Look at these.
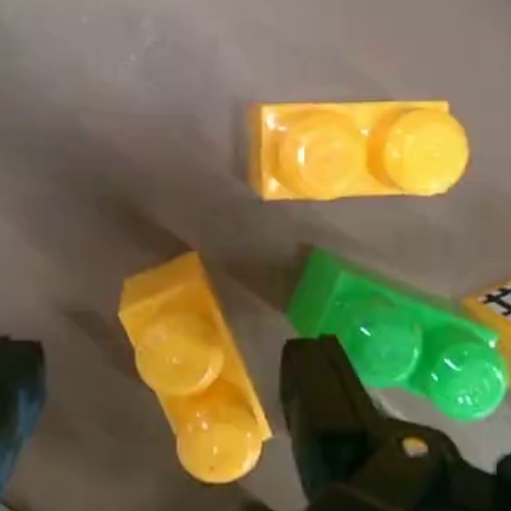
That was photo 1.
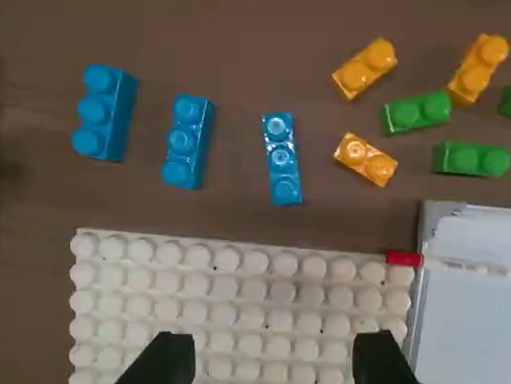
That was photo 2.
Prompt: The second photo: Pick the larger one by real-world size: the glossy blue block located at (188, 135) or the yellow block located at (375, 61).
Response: The glossy blue block.

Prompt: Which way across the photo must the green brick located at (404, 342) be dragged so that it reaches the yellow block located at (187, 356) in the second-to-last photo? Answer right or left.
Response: Left.

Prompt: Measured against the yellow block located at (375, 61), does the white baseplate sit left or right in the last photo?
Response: Left.

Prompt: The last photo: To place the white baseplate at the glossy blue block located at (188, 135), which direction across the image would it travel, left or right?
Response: Left.

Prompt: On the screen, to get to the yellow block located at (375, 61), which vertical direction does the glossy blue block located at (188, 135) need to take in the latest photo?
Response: Up.

